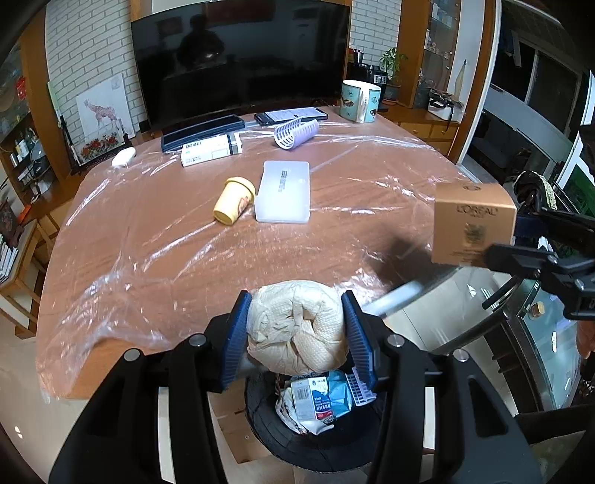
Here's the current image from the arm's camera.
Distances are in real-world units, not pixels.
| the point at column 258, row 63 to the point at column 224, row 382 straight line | 139.4cm |
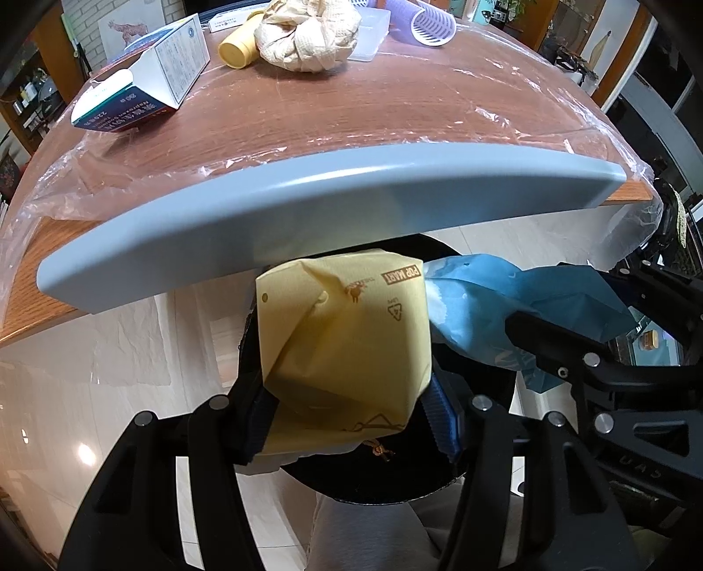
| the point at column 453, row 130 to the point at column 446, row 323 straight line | 9.4cm |
